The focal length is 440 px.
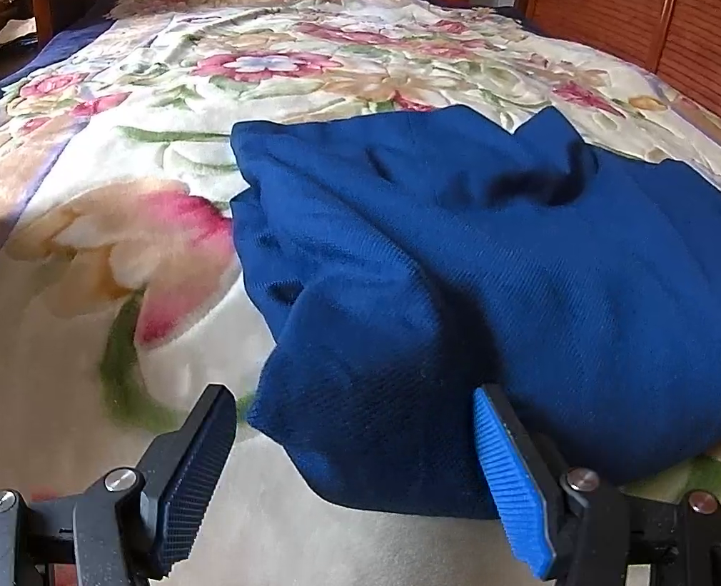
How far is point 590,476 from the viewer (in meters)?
0.074

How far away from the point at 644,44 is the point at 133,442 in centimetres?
140.5

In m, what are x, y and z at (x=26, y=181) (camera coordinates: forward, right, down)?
(0.269, -0.266, -0.088)

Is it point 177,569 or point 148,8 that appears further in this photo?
point 148,8

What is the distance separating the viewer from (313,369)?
4.54 inches

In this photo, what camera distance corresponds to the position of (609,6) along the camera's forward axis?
3.244 feet

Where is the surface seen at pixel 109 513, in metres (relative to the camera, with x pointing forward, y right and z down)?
(0.061, -0.044, 0.039)

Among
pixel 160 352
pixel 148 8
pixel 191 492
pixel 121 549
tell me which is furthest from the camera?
pixel 148 8

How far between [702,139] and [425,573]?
82.6 centimetres

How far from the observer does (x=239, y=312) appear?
202mm

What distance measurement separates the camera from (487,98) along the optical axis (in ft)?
1.699

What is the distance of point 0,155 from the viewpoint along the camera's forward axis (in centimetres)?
30.0

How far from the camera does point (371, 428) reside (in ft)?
0.376

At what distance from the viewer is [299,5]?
1084mm

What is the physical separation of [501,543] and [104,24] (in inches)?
47.52

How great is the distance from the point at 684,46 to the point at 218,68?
1130 millimetres

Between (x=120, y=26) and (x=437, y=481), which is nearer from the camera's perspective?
(x=437, y=481)

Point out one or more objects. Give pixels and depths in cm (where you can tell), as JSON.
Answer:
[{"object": "floral bedspread", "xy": [135, 163], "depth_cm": 29.7}, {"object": "dark blue knit garment", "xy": [506, 263]}]
